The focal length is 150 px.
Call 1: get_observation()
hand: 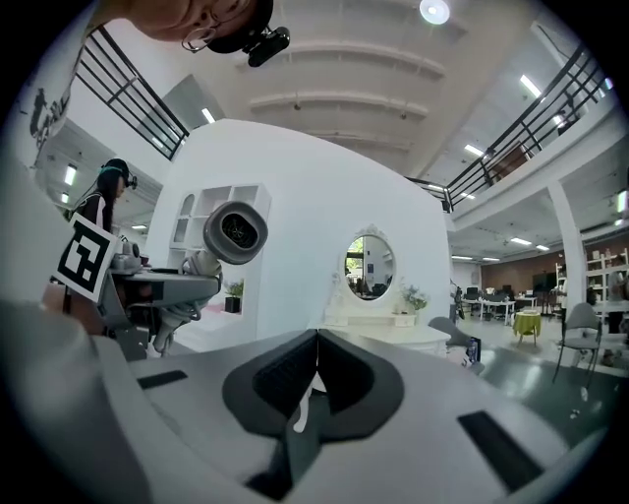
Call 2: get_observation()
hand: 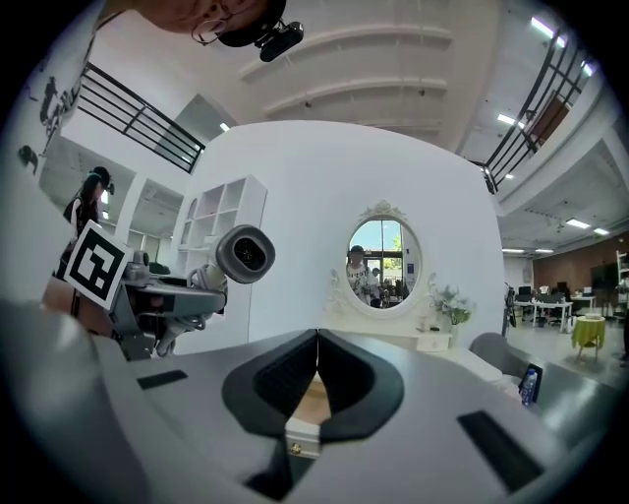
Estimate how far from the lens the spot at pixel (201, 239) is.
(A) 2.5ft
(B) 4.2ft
B
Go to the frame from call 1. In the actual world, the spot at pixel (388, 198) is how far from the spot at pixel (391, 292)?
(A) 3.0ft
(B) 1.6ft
A
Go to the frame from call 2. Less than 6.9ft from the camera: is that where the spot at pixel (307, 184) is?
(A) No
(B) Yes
B
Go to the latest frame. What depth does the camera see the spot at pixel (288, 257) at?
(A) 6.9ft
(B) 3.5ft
B
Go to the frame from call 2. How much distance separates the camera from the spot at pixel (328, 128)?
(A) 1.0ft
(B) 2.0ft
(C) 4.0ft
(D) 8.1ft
C
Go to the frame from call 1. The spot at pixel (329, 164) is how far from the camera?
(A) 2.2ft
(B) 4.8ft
B
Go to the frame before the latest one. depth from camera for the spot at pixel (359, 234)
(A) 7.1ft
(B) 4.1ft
B
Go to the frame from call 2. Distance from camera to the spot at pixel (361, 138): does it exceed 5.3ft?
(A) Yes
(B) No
B
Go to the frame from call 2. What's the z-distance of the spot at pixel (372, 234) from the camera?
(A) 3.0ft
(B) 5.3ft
A
